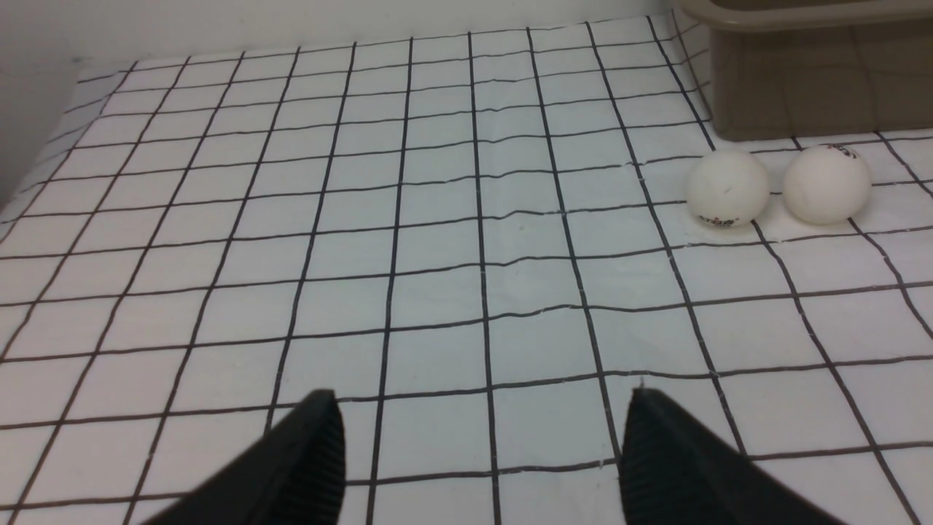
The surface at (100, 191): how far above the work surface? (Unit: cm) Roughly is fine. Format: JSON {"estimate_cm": 0}
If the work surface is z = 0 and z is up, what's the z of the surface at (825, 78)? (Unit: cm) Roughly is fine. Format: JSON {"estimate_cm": 5}
